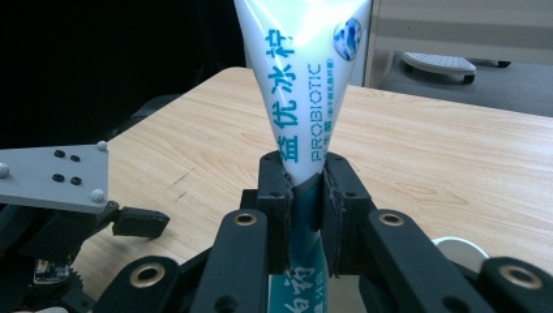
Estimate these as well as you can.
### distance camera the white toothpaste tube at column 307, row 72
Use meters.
Seen from the camera, the white toothpaste tube at column 307, row 72 lies at a depth of 0.08 m.

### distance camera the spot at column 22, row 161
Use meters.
Seen from the camera, the spot at column 22, row 161 lies at a depth of 0.13 m.

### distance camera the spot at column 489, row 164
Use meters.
Seen from the camera, the spot at column 489, row 164 lies at a depth of 0.29 m.

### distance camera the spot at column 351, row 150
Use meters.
Seen from the camera, the spot at column 351, row 150 lies at a depth of 0.32 m.

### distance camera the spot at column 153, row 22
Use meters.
Seen from the camera, the spot at column 153, row 22 lies at a depth of 1.33 m.

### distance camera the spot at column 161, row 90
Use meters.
Seen from the camera, the spot at column 161, row 90 lies at a depth of 1.51 m.

